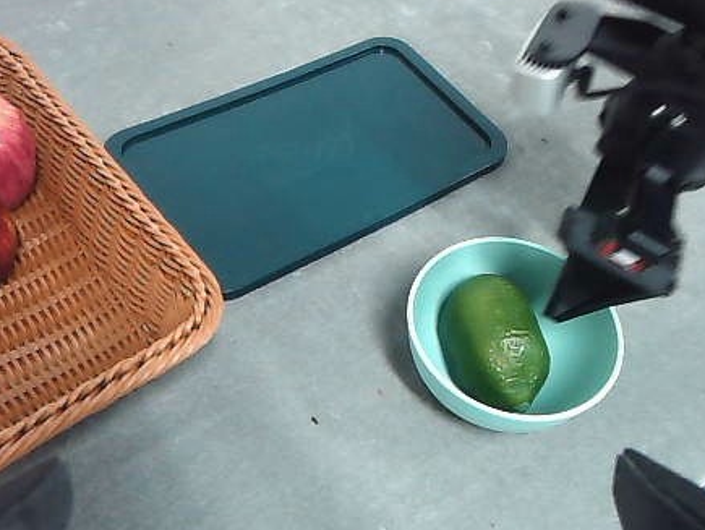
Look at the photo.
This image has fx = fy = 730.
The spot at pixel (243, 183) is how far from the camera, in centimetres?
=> 51.9 centimetres
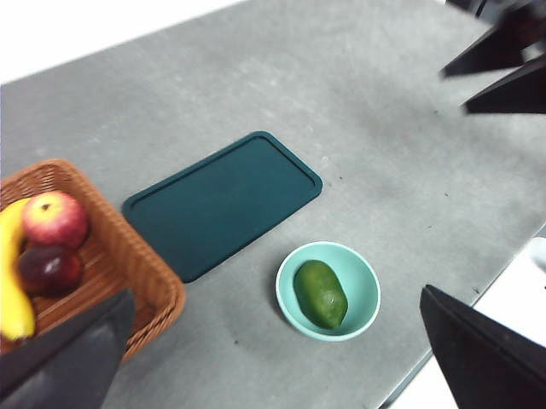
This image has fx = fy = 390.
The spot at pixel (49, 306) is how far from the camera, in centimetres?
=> 45.2 centimetres
